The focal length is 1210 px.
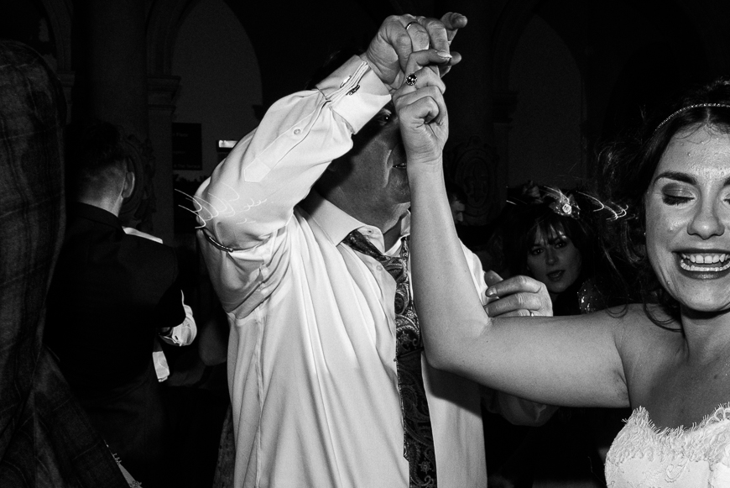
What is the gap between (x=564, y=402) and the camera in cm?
192

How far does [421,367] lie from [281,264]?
0.32 meters

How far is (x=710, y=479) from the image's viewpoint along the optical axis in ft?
5.02

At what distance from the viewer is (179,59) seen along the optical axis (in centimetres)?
1407

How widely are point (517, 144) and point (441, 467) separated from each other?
1328 cm

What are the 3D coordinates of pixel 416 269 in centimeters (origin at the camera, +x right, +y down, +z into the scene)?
(8, 4, 191)

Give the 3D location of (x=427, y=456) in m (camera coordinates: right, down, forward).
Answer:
(0.11, 0.39, 2.21)

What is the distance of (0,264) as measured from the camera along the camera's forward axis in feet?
4.65

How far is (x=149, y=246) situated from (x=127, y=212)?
4.13 metres

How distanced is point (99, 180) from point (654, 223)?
8.68 feet

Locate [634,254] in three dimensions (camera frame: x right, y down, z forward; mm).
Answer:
(439, 17, 1954)

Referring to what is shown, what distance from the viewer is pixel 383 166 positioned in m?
2.36

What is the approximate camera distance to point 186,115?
14.2 m

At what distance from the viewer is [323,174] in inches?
92.3

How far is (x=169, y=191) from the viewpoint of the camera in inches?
411

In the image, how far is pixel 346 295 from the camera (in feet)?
7.55

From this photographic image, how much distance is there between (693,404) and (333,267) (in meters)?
0.88

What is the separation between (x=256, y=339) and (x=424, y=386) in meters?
0.33
